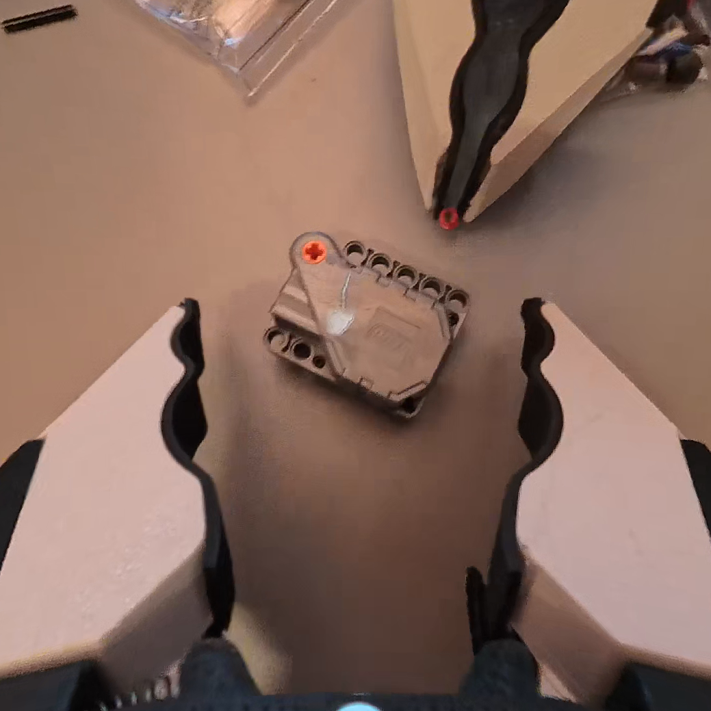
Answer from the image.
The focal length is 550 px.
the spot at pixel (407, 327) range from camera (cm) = 14
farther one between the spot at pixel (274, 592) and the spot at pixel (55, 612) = spot at pixel (274, 592)
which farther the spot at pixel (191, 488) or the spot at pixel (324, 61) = spot at pixel (324, 61)
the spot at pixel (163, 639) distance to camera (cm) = 7
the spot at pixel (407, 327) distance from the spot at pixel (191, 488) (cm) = 8
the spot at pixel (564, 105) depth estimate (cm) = 14
